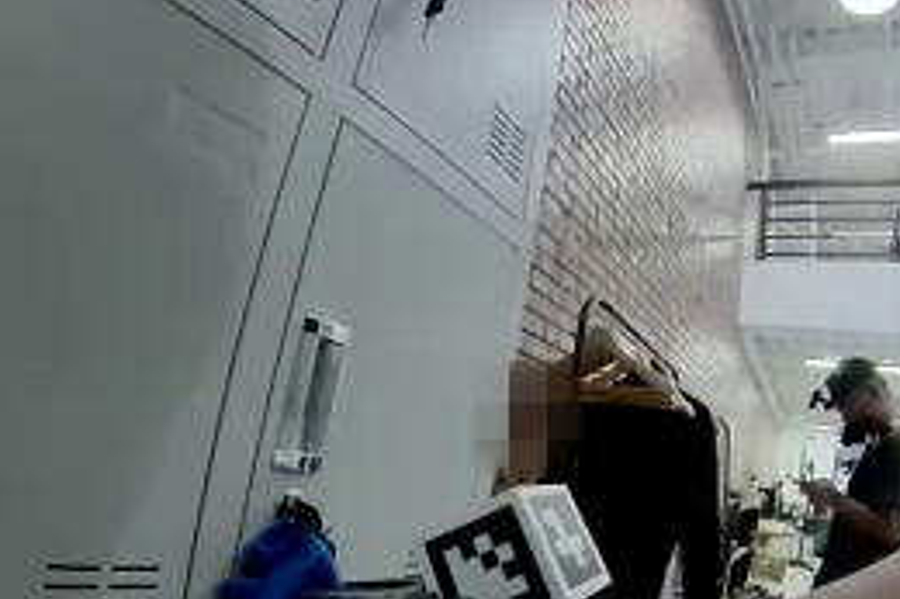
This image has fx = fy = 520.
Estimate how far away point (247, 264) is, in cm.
31.0
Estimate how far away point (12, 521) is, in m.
0.209
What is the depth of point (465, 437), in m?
0.500
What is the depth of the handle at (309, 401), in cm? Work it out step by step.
Real size ≈ 10.6 cm
Edges: (293, 472), (328, 324)
Size in pixels = sqrt((328 - 293)^2 + (472 - 324)^2) = 152 px
Depth = focal length * real size / size in pixels = 520 * 10.6 / 152 = 36.3 cm
